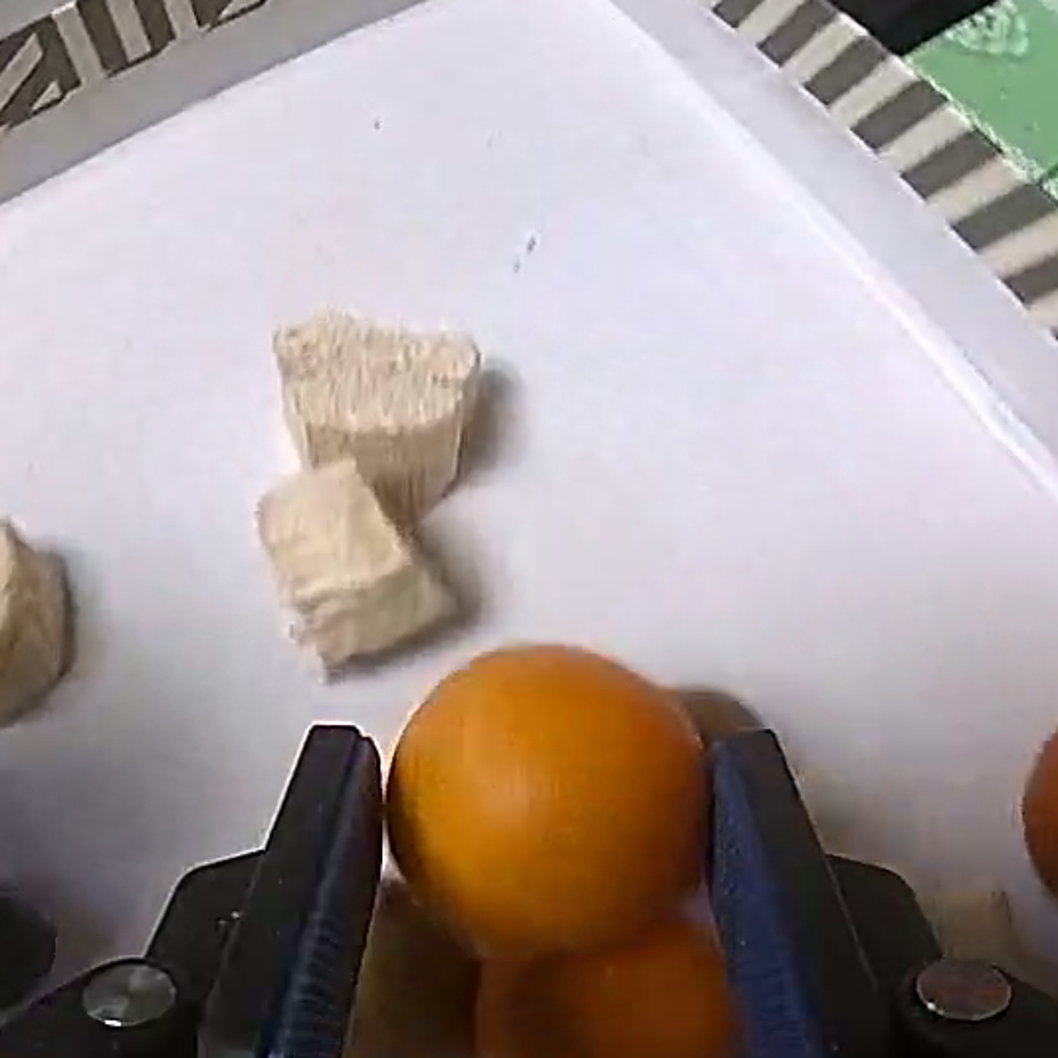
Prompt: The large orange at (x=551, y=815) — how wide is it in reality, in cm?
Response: It's about 3.0 cm across.

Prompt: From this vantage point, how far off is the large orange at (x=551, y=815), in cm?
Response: Its depth is about 10.6 cm.

